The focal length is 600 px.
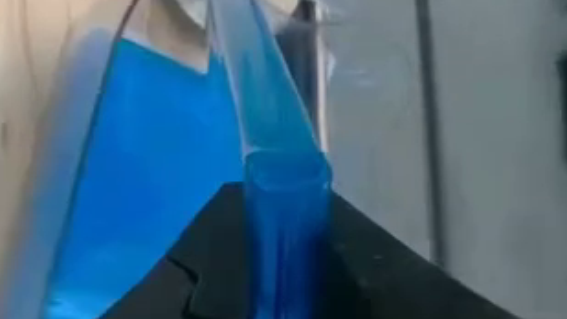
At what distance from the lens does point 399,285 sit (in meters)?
0.07

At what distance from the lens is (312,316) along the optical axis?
0.09m

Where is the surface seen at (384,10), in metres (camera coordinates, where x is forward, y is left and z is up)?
(1.944, -0.322, 0.487)

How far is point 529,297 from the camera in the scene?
2.36 m

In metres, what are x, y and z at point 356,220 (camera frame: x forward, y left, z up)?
(0.090, -0.010, -0.009)

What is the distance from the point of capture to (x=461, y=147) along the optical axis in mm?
2149

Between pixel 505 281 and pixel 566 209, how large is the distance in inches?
21.39

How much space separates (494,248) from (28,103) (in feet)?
7.04

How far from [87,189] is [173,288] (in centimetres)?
24.9

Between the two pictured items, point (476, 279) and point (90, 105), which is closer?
point (90, 105)

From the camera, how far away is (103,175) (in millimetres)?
304

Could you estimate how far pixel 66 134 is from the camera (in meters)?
0.30

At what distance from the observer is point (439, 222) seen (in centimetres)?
203.4

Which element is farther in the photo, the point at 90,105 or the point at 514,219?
the point at 514,219

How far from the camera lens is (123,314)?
61 mm

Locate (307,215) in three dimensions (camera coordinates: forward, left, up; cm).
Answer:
(8.8, -0.3, -0.8)

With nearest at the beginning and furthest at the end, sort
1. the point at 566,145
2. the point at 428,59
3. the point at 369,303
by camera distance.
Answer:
1. the point at 369,303
2. the point at 428,59
3. the point at 566,145

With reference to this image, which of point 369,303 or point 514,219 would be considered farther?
point 514,219

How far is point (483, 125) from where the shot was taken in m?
2.25

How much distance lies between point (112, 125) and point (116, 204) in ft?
0.14

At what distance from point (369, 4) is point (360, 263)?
190.8 cm

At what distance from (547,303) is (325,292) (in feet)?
8.58

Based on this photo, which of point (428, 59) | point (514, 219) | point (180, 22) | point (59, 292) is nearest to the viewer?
point (59, 292)
